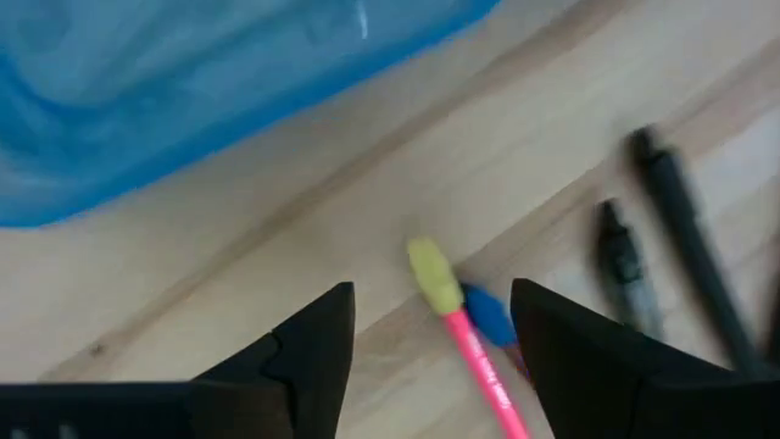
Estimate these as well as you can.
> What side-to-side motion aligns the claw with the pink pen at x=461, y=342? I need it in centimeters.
right 1.0 cm
